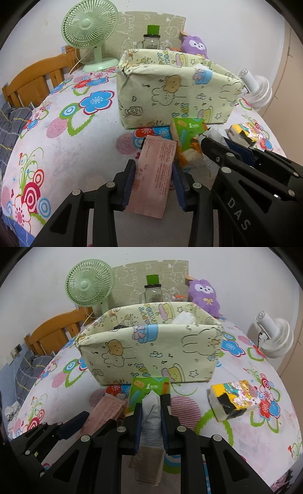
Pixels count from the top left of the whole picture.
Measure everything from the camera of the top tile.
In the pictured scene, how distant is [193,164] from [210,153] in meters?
0.037

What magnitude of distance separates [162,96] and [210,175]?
121 millimetres

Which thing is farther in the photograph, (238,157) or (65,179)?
(65,179)

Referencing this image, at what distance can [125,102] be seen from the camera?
0.444 feet

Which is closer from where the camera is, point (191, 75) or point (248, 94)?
point (191, 75)

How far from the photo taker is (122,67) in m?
0.104

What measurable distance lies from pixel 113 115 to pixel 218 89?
17.9cm

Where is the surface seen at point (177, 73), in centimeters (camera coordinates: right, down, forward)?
(2.7, -6.5, 11.5)

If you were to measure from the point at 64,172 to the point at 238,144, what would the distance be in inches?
8.61

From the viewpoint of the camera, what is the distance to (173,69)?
0.367 ft

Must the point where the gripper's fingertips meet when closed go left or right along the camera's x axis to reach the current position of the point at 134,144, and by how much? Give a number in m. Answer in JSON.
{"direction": "left", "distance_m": 0.026}

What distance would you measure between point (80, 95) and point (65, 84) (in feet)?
0.545

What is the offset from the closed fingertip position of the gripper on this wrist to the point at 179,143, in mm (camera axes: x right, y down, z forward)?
(34, -22, 13)

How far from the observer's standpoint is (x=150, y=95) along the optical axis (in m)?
0.133

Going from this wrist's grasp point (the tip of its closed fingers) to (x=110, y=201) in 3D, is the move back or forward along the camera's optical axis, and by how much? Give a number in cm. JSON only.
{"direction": "back", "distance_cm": 6.8}

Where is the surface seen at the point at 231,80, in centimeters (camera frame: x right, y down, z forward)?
(11.4, -7.6, 12.9)

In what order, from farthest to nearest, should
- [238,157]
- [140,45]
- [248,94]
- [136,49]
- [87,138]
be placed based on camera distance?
[248,94] > [140,45] > [136,49] > [87,138] > [238,157]

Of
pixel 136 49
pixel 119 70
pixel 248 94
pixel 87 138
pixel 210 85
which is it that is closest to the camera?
pixel 119 70

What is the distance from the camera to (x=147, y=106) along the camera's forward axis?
5.65 inches

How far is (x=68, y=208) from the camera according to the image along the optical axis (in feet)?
0.154

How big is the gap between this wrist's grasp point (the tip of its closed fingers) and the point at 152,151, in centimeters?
1.4

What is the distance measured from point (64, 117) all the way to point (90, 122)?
0.075 metres

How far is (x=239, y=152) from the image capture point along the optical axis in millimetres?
96

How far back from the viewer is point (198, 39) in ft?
1.432

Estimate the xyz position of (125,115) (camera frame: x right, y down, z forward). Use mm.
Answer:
(-37, -24, 154)

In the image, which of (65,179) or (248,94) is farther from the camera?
(248,94)

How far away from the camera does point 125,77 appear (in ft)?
0.354
